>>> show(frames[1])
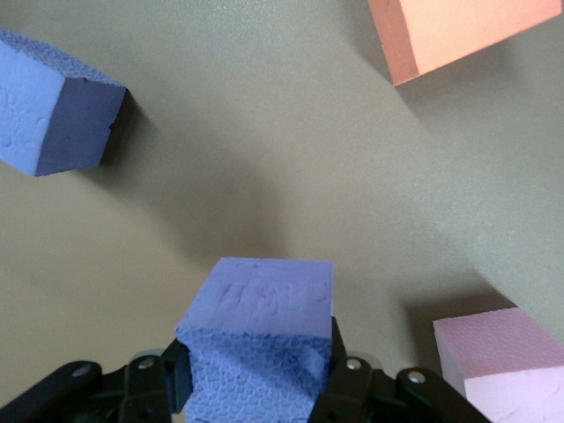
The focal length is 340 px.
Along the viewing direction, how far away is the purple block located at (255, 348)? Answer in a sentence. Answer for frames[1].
It's 125 mm away.

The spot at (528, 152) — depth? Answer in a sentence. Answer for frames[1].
It's 209 mm away.

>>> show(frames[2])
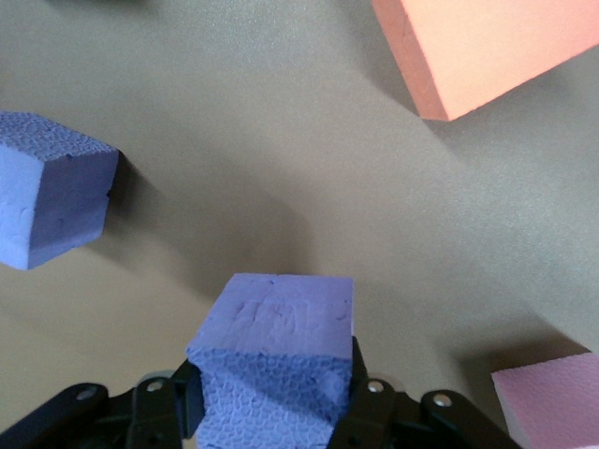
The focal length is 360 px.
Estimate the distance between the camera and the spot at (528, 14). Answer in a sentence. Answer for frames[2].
The depth is 121 mm.

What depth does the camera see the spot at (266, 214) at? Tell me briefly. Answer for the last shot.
About 215 mm from the camera.

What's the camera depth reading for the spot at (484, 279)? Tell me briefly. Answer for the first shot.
Roughly 235 mm.

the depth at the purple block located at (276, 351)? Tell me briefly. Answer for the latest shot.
Roughly 124 mm from the viewpoint.

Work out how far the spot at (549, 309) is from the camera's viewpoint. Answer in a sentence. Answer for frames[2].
The depth is 212 mm.

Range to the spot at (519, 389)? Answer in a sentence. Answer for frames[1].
It's roughly 190 mm from the lens.

